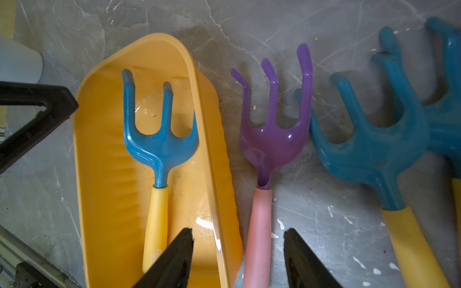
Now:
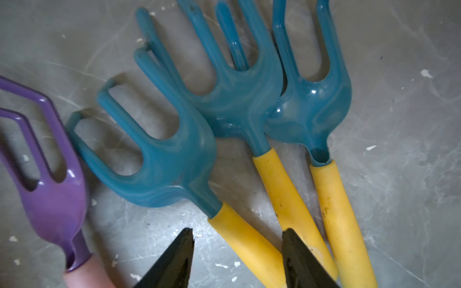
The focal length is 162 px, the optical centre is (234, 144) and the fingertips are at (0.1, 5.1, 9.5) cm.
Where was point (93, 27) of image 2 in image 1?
[340, 36]
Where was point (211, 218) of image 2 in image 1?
[388, 212]
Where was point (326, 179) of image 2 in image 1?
out of view
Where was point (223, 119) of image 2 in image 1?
[440, 132]
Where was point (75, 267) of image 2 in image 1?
[264, 188]
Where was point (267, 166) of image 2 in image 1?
out of view
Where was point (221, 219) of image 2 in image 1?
[397, 218]
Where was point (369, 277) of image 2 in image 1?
out of view
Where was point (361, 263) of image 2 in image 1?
out of view
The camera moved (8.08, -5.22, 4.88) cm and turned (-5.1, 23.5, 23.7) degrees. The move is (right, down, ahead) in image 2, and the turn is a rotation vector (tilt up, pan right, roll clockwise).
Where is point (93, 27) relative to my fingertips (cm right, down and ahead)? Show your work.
Same point in image 1: (340, 36)
Lens distortion: small
Without the rotation = (340, 36) rotated by (5.1, -23.5, -23.7) degrees = (217, 8)
Shift in x = 217 - 93 = 124 px
Pixels from centre = 217 - 234 = -17 px
Depth = (focal length * move right - pixels from centre * move ahead) / shift = (162 * 8.08 - (-17) * 4.88) / 124 = (1308.96 - (-82.96)) / 124 = 1391.92 / 124 = 11.2 cm
Right of the camera ~ -9.8 cm
Down from the camera ~ -7.6 cm
Offset = (right, down, depth) - fingertips = (-9.8, -7.6, 11.2) - (0.1, 5.1, 9.5) = (-9.9, -12.7, 1.7) cm
Would the fingertips close on that exact spot? no
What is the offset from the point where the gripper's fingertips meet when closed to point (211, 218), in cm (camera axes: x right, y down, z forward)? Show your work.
Same point in image 1: (388, 212)
Lens distortion: small
Without the rotation = (388, 212) rotated by (5.1, -23.5, -23.7) degrees = (300, 143)
Shift in x = 300 - 211 = 89 px
Pixels from centre = 300 - 234 = 66 px
Depth = (focal length * move right - pixels from centre * move ahead) / shift = (162 * 8.08 - 66 * 4.88) / 89 = (1308.96 - 322.08) / 89 = 986.88 / 89 = 11.1 cm
Right of the camera ~ -1.6 cm
Down from the camera ~ 4.7 cm
Offset = (right, down, depth) - fingertips = (-1.6, 4.7, 11.1) - (0.1, 5.1, 9.5) = (-1.7, -0.4, 1.6) cm
Would the fingertips close on that exact spot? no
